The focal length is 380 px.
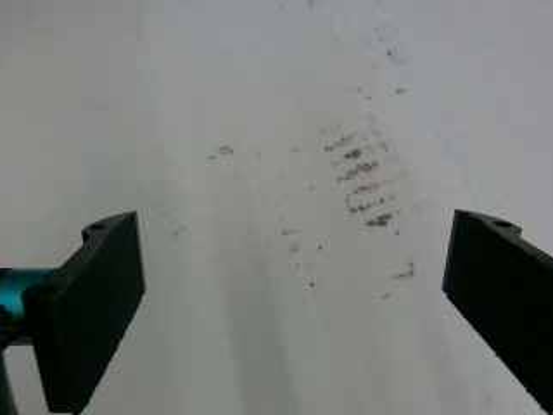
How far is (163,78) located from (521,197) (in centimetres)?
24.3

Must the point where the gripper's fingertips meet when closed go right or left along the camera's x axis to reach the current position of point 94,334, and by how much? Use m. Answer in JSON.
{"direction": "left", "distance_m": 0.039}

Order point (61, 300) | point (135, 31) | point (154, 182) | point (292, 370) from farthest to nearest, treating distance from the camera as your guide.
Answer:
1. point (135, 31)
2. point (154, 182)
3. point (292, 370)
4. point (61, 300)

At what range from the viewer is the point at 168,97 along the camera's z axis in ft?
0.815

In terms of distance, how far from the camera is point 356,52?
0.881 feet

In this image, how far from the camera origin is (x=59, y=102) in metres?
0.243

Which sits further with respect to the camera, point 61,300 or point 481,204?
point 481,204

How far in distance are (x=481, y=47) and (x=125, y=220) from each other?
285mm

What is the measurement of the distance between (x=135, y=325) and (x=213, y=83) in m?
0.162

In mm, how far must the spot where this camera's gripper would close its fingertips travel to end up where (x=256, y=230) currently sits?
111

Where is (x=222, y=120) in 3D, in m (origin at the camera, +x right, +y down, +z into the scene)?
(-0.036, -0.057, 0.245)

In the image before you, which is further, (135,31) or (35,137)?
(135,31)

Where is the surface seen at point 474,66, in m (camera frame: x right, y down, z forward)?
(0.138, -0.099, 0.270)

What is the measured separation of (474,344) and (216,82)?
22.3 centimetres

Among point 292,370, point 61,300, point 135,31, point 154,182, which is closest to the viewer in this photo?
point 61,300

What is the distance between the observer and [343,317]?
0.688 ft

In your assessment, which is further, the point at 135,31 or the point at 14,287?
the point at 135,31

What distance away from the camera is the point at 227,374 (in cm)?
19.6

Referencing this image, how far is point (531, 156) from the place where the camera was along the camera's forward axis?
9.83 inches

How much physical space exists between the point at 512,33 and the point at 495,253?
0.267 m

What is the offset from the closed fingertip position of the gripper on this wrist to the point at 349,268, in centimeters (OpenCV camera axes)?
(4.0, 2.9, 10.6)

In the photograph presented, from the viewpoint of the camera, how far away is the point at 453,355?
0.207 meters

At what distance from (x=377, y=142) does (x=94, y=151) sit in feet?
0.597

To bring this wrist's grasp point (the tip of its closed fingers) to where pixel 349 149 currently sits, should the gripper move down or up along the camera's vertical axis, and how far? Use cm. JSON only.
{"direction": "up", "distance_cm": 4.3}

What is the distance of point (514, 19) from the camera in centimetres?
28.7

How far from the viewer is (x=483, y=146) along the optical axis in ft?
0.820

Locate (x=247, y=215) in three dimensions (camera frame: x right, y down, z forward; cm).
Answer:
(-1.7, 0.5, 22.5)
